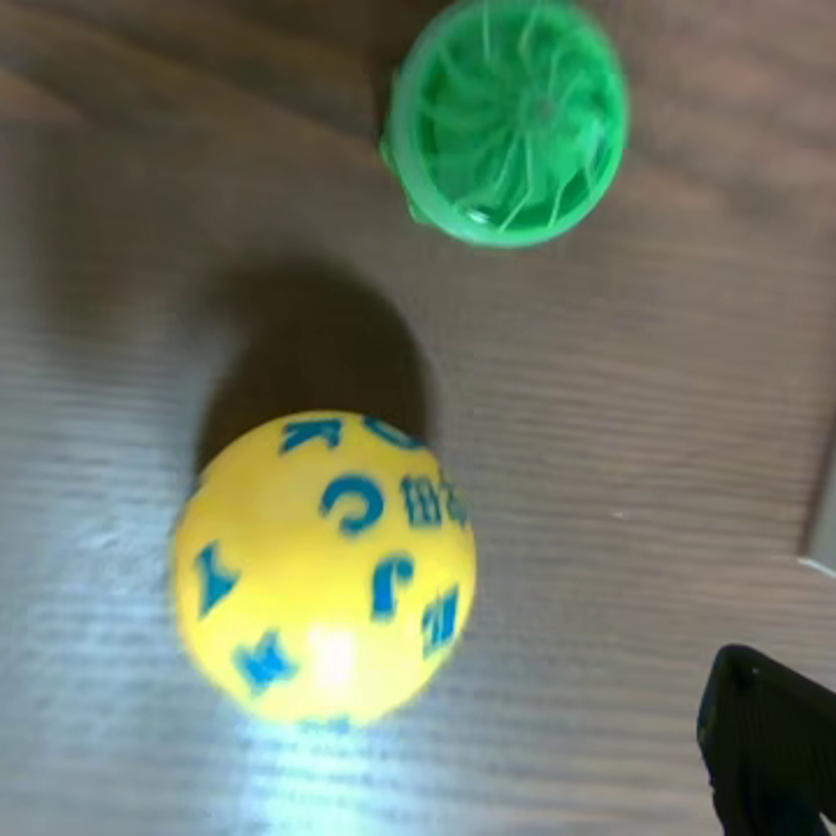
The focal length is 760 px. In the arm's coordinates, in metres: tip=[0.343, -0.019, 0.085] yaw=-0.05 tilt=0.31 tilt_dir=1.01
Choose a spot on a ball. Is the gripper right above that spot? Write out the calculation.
Ball: at (326, 597)
Going straight down, the gripper lands at: (291, 568)
Error right in the picture ~ 0.006 m
Error up in the picture ~ -0.005 m
Picture right, in the arm's axes = (cos(yaw), sin(yaw)) = (cos(-0.05), sin(-0.05)) = (0.999, -0.050)
Picture up, in the arm's axes = (-sin(yaw), cos(yaw)) = (0.050, 0.999)
Move = error right * picture right + error up * picture up = 0.006 * (0.999, -0.050) + (-0.005) * (0.050, 0.999) = (0.006, -0.005) m
Target = tip + move = (0.343, -0.019) + (0.006, -0.005) = (0.349, -0.024) m
Distance to move = sqrt(0.006**2 + (-0.005)**2) = 0.008 m
Lined up (within 0.02 m)? 0.008 < 0.02, so yes
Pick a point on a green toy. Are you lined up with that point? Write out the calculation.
Green toy: at (505, 117)
Going straight down, the gripper lands at: (291, 568)
Error right in the picture ~ 0.048 m
Error up in the picture ~ 0.083 m
Picture right, in the arm's axes = (cos(yaw), sin(yaw)) = (cos(-0.05), sin(-0.05)) = (0.999, -0.050)
Picture up, in the arm's axes = (-sin(yaw), cos(yaw)) = (0.050, 0.999)
Move = error right * picture right + error up * picture up = 0.048 * (0.999, -0.050) + 0.083 * (0.050, 0.999) = (0.052, 0.081) m
Target = tip + move = (0.343, -0.019) + (0.052, 0.081) = (0.395, 0.062) m
Distance to move = sqrt(0.052**2 + 0.081**2) = 0.096 m
Lined up (within 0.02 m)? 0.096 >= 0.02, so no
